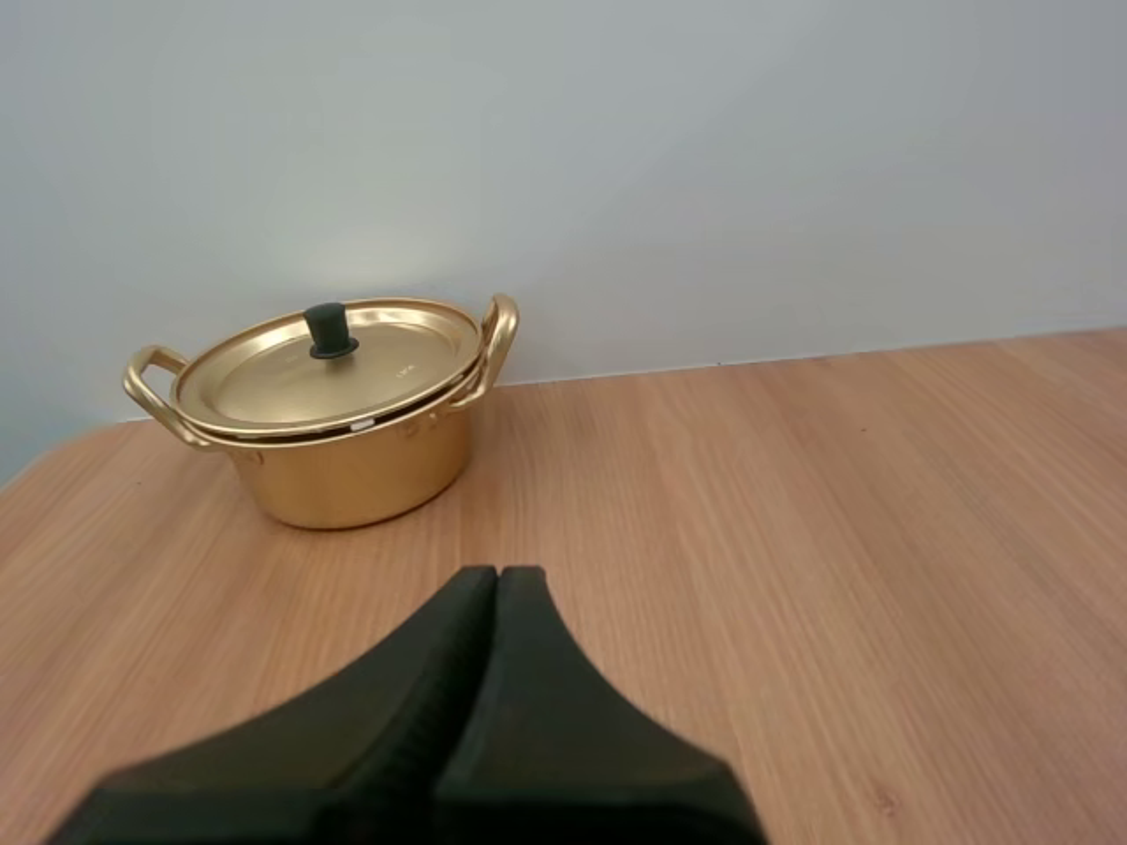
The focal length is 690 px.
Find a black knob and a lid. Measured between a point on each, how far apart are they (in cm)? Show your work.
Black knob: at (326, 321), depth ≈ 38.4 cm
Lid: at (335, 365), depth ≈ 37.9 cm
Difference across the image ≈ 2.6 cm
Depth difference = 38.4 − 37.9 = 0.5 cm
Distance = √(difference across the image² + depth difference²) = √(2.6² + 0.5²) = 2.6 cm
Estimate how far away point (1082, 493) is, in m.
0.344
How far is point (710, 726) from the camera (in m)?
0.251
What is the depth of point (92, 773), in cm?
25.6
